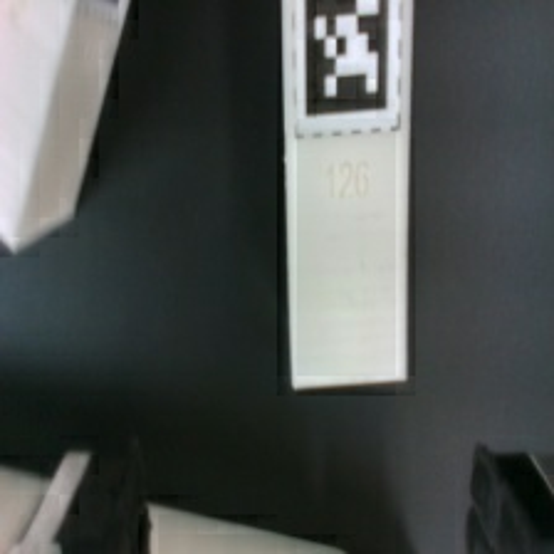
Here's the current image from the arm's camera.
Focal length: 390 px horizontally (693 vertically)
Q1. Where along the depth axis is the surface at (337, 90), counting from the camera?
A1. approximately 9.5 centimetres

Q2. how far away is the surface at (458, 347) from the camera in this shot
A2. approximately 13.6 centimetres

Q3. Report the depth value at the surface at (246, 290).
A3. approximately 13.3 centimetres

